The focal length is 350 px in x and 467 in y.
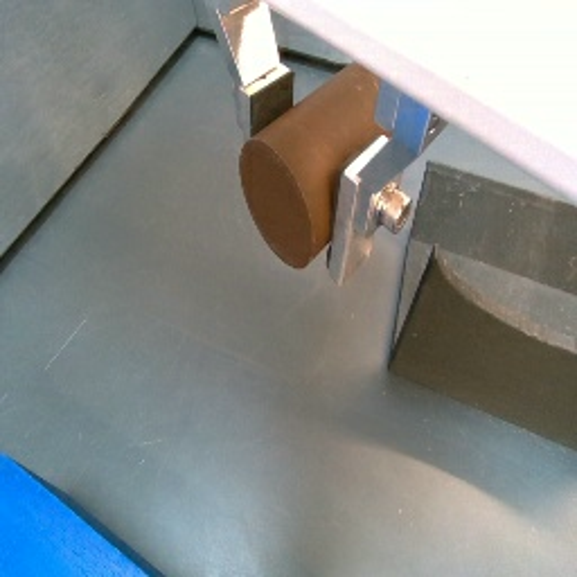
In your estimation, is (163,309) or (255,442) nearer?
(255,442)

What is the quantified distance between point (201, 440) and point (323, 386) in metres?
0.069

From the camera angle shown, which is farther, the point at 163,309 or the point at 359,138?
the point at 163,309

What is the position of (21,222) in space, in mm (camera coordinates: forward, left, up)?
(239, 178, 35)

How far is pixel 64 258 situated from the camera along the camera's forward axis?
239 millimetres

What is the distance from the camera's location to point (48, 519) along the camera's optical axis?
12.1 centimetres

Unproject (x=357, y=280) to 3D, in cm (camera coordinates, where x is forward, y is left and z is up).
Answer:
(23.2, -5.0, 0.5)

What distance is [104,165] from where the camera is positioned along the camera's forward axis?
0.282 meters

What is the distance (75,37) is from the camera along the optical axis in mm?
278

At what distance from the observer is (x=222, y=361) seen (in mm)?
205

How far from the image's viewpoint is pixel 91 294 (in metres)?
0.225

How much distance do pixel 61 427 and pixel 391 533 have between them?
0.567 feet

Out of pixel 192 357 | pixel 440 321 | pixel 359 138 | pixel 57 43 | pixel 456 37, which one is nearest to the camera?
pixel 456 37

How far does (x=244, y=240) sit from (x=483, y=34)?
0.638 ft

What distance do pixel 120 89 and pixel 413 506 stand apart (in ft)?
1.049

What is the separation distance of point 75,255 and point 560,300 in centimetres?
31.6

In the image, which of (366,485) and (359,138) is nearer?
(359,138)

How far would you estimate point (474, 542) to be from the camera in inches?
6.44

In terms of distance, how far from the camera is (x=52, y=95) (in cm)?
26.2

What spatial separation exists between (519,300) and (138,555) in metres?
0.234

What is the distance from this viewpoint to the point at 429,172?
23.0 cm

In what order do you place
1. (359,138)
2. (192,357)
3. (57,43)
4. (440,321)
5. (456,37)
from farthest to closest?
1. (57,43)
2. (192,357)
3. (440,321)
4. (359,138)
5. (456,37)

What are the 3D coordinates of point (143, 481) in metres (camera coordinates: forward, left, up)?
(0.175, 0.069, -0.071)
